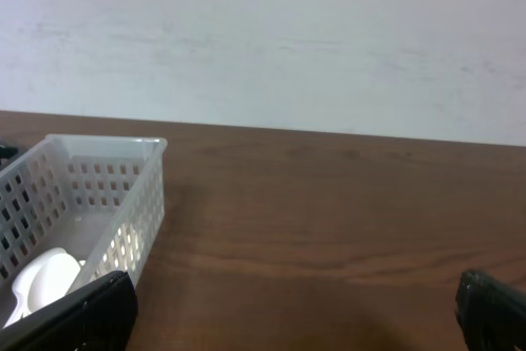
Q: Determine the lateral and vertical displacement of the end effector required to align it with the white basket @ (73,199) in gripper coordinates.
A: 23.7 cm to the left; 10.9 cm down
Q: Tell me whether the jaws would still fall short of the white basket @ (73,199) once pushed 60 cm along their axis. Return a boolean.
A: False
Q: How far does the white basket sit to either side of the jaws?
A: 23.7 cm to the left
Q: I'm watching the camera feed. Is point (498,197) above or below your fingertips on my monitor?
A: Above
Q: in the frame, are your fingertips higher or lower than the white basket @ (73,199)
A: Lower
